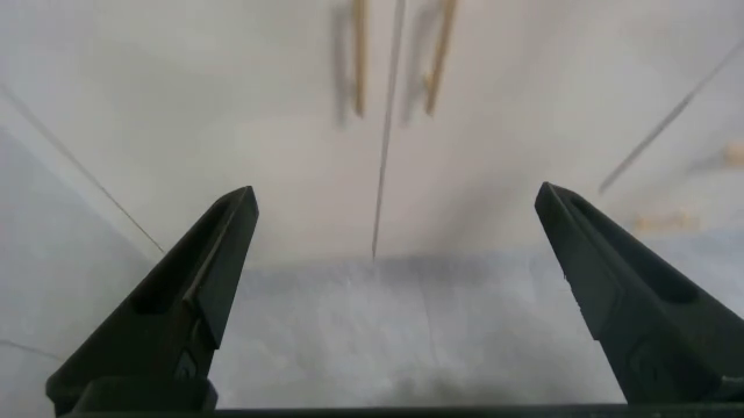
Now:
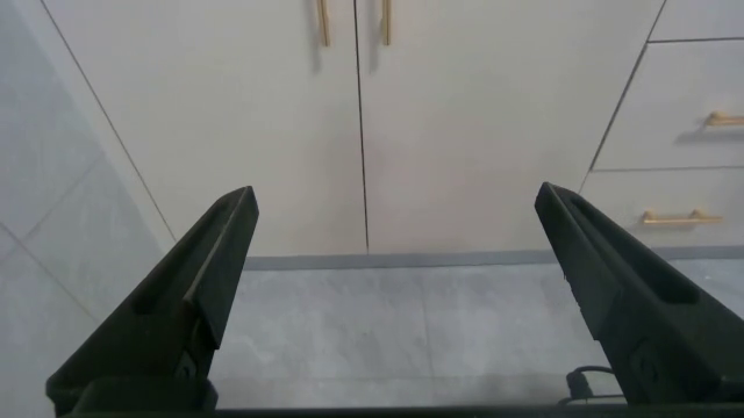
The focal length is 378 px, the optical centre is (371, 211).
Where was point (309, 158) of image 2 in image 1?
[325, 193]
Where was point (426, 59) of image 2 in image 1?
[467, 112]
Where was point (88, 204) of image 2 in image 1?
[82, 264]
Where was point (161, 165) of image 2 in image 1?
[154, 206]
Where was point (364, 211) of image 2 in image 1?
[375, 228]
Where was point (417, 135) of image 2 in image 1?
[442, 171]
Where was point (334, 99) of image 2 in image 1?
[360, 146]
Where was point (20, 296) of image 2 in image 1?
[43, 391]
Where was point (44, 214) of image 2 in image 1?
[43, 298]
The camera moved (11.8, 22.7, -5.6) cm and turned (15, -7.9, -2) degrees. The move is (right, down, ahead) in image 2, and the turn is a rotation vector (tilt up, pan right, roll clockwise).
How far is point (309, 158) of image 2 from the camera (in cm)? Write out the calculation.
Same point in image 1: (325, 193)
Lens distortion: small
Corrected for the turn = (325, 193) rotated by (-15, 7.9, 2) degrees = (376, 292)
Disparity in y = 292 - 158 = 134 px
Pixels from centre = 292 - 211 = 81 px
Depth = (focal length * move down - pixels from centre * move ahead) / disparity = (378 * 22.7 - 81 * (-5.6)) / 134 = (8580.6 - (-453.6)) / 134 = 9034.2 / 134 = 67.4 cm
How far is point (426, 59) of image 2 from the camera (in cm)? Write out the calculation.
Same point in image 1: (467, 112)
Lens distortion: small
Corrected for the turn = (467, 112) rotated by (-15, 7.9, 2) degrees = (523, 215)
Disparity in y = 215 - 59 = 156 px
Pixels from centre = 215 - 211 = 4 px
Depth = (focal length * move down - pixels from centre * move ahead) / disparity = (378 * 22.7 - 4 * (-5.6)) / 156 = (8580.6 - (-22.4)) / 156 = 8603 / 156 = 55.1 cm
